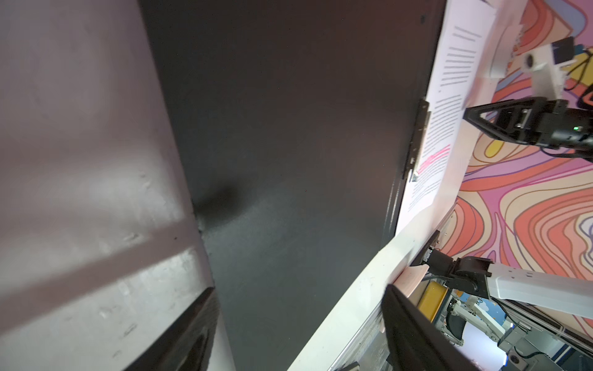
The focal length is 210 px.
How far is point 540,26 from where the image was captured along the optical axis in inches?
20.27

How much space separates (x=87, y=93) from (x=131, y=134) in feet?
0.049

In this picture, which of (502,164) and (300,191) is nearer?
(300,191)

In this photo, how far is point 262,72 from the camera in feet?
0.294

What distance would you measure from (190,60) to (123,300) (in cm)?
9.9

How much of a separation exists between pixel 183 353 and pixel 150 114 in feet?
0.253

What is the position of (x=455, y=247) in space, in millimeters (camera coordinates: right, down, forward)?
(625, 240, 818)

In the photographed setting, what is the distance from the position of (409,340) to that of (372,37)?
152 millimetres

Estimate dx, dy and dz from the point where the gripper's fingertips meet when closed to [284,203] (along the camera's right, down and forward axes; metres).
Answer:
(-0.007, -0.039, 0.032)

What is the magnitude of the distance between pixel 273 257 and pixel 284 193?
4.3 centimetres

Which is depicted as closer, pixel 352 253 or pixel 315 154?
pixel 315 154

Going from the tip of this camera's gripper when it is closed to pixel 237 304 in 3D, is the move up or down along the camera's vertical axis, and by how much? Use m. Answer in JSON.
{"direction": "down", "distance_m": 0.023}

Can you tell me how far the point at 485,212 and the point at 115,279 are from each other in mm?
958

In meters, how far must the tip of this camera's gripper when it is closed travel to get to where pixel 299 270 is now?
0.069

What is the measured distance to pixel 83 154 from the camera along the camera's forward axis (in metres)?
0.068

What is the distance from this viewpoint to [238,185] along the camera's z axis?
10.5cm

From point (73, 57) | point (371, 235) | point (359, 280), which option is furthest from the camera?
point (359, 280)

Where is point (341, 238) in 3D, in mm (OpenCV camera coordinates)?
(41, 49, 194)

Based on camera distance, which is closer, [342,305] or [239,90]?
[239,90]

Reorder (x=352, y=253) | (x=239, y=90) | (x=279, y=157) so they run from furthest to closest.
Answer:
(x=352, y=253)
(x=279, y=157)
(x=239, y=90)

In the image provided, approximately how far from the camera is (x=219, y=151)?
9.2 cm

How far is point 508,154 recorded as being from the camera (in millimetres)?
625

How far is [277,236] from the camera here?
0.435 feet

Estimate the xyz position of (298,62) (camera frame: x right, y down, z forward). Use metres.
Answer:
(0.001, -0.054, 0.100)

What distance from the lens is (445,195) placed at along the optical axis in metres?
0.554

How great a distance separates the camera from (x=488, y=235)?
724 mm

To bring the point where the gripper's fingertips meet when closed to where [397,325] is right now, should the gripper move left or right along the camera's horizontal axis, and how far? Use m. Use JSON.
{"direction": "right", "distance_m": 0.040}
